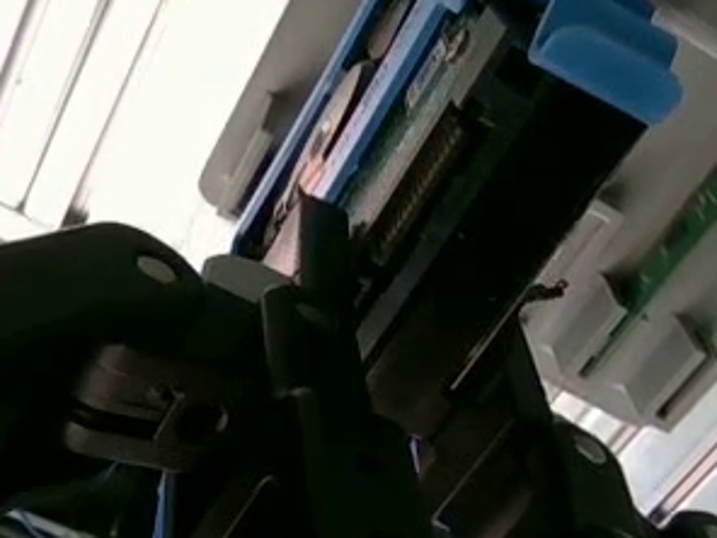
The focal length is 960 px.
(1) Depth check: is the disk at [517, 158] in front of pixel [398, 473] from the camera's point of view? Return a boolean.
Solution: False
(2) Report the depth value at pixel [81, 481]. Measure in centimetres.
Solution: Around 10.4 cm.
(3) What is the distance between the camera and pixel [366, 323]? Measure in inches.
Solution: Around 5.4 in.
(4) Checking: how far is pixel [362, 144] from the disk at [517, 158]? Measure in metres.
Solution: Around 0.051 m.
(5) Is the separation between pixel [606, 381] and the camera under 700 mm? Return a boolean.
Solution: True
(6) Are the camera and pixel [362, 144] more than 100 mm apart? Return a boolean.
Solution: True
